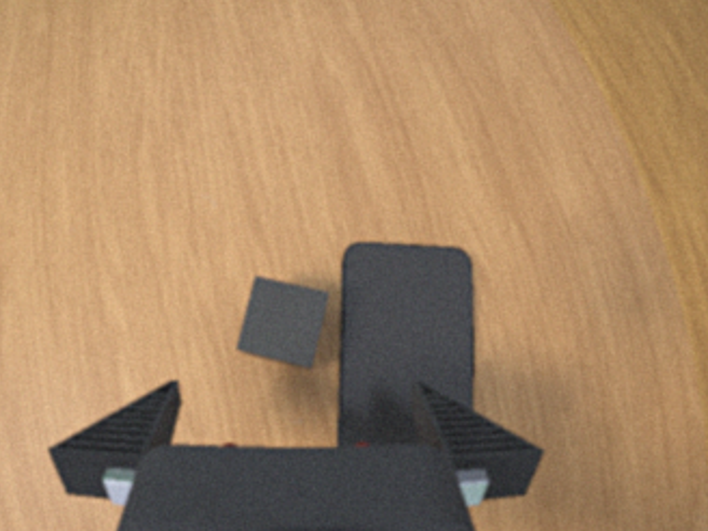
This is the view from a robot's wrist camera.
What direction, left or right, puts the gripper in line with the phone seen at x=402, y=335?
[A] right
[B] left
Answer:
[A]
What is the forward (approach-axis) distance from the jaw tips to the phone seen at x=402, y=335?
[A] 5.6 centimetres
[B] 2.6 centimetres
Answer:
[A]
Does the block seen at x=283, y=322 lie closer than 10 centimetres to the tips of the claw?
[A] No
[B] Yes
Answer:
[B]
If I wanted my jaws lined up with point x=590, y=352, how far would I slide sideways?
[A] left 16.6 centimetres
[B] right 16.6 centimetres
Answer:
[B]
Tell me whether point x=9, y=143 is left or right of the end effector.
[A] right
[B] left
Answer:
[B]
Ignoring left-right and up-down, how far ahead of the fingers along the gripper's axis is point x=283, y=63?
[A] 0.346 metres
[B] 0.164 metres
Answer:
[B]
